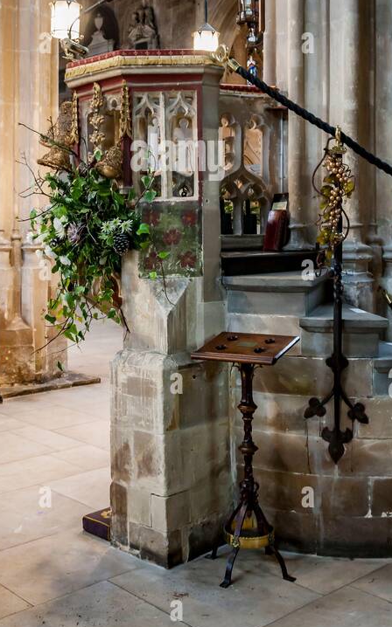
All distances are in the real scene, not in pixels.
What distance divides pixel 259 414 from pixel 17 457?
7.26ft

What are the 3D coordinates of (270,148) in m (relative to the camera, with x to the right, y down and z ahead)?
(0.48, -1.05, 5.09)

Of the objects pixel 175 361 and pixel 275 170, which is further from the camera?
pixel 275 170

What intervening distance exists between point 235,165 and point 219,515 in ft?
6.59

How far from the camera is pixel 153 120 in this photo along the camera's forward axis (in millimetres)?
3958

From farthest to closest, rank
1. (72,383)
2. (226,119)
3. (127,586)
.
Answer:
1. (72,383)
2. (226,119)
3. (127,586)

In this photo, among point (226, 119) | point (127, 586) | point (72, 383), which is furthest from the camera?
point (72, 383)

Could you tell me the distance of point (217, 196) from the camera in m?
4.09

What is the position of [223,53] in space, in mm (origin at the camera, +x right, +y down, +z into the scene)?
(139, -1296, 3926)

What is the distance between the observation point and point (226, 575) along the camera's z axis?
12.2 feet

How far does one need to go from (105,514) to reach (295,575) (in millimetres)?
1059

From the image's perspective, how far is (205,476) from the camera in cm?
413

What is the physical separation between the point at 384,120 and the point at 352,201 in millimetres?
586

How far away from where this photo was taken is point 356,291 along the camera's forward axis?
15.9ft

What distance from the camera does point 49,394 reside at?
7745 mm

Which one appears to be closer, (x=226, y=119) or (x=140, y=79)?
(x=140, y=79)

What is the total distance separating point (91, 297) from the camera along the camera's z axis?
4.11 meters

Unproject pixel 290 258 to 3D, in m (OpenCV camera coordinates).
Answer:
(0.55, -0.33, 4.76)

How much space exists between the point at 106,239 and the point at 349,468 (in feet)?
5.22

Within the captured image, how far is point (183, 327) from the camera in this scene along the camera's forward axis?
4020 mm

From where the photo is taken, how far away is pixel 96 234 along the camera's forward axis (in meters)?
3.90

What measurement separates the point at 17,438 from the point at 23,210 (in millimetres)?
2755

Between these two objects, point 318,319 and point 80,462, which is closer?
point 318,319
